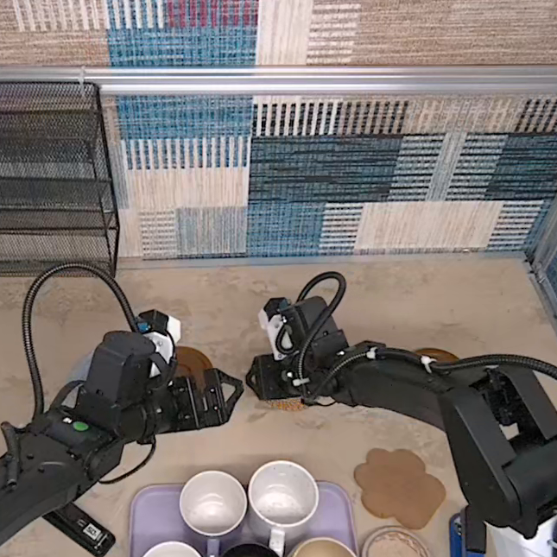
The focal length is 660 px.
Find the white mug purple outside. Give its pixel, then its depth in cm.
(213, 504), 90.0 cm
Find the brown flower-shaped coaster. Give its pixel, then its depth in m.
(395, 484), 0.934 m
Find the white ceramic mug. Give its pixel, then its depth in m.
(284, 496), 0.911 m
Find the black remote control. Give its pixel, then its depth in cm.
(90, 535), 86.3 cm
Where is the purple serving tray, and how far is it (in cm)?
(155, 513), 91.3 cm
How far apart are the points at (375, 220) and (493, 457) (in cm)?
71.9
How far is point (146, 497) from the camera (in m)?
0.93
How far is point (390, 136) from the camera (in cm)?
107.7
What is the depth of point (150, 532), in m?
0.90
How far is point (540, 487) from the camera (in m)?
0.57
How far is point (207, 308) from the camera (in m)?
1.16
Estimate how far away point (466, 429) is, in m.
0.57
